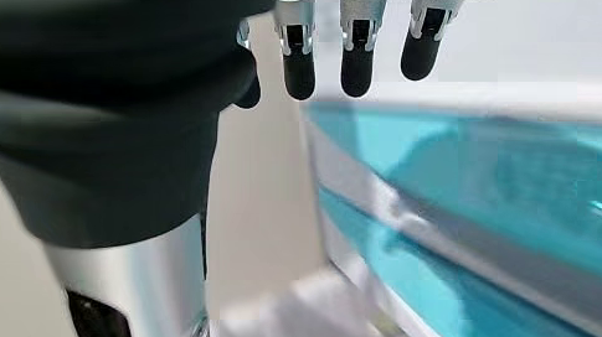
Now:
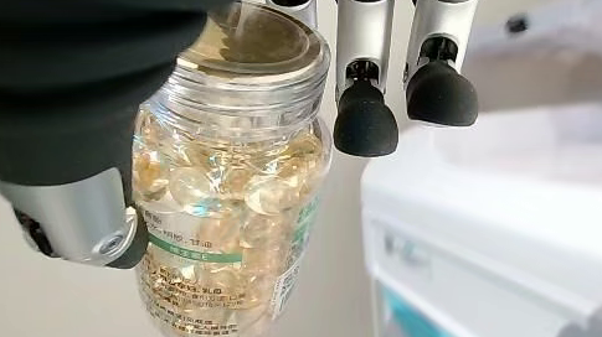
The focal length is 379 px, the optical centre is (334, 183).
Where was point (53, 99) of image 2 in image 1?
on the gripper
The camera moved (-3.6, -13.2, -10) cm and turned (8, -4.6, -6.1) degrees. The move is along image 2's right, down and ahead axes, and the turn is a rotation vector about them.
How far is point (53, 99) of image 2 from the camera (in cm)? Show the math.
In image 1: it moves with the camera, so can't triangulate
Estimated depth ≈ 4.8 cm
